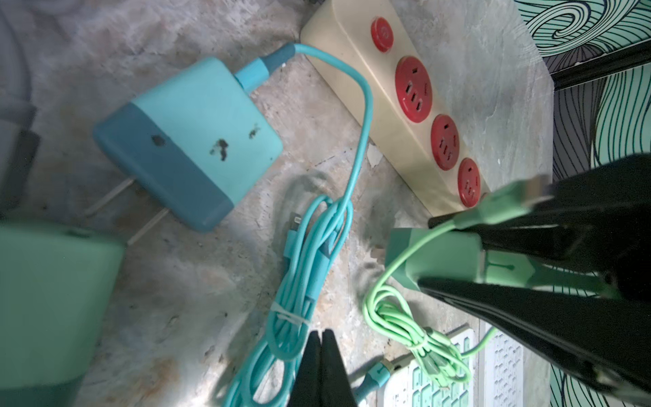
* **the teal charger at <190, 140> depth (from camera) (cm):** 7.2
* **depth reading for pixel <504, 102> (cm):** 32.9
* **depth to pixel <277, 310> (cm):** 10.4
